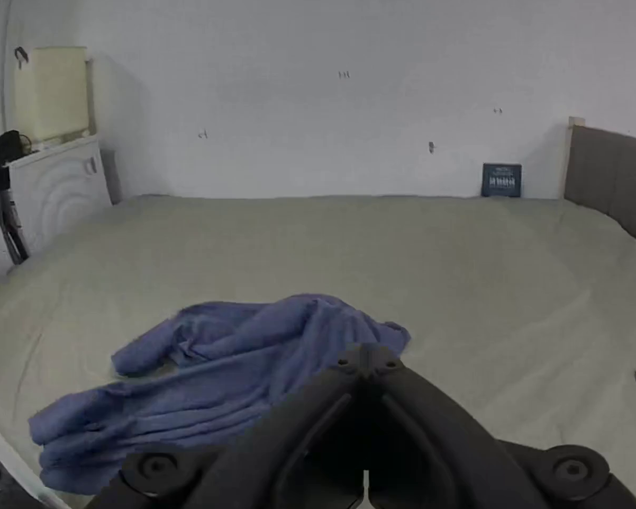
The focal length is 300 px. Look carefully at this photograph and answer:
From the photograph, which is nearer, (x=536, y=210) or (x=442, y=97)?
(x=536, y=210)

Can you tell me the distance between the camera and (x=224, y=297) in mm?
587

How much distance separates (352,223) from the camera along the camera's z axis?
889mm

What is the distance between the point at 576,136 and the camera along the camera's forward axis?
789 mm

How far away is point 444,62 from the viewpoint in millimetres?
892

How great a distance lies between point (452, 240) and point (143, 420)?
2.469 feet

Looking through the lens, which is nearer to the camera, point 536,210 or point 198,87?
point 536,210

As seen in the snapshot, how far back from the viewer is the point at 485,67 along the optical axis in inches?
33.82

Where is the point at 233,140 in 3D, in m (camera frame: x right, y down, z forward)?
(-0.375, -0.472, 1.202)

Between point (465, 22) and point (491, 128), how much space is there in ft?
1.441

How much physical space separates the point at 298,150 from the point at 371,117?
0.321 metres

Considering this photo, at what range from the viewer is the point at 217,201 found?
4.037 ft

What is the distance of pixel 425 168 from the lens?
43.23 inches

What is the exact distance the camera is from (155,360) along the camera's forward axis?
1.372 ft

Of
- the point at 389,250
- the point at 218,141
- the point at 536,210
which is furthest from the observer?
the point at 218,141

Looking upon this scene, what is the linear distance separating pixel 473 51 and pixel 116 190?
189.6cm

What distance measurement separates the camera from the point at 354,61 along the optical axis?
0.964m

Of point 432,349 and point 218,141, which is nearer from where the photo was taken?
point 432,349

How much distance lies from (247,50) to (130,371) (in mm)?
1165

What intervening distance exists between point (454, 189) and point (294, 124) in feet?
2.305

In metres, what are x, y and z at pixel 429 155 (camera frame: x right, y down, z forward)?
(0.432, -0.385, 1.070)

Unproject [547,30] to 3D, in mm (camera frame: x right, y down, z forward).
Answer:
(877, -874, 704)

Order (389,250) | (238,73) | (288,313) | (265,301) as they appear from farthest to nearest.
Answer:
(238,73)
(389,250)
(265,301)
(288,313)
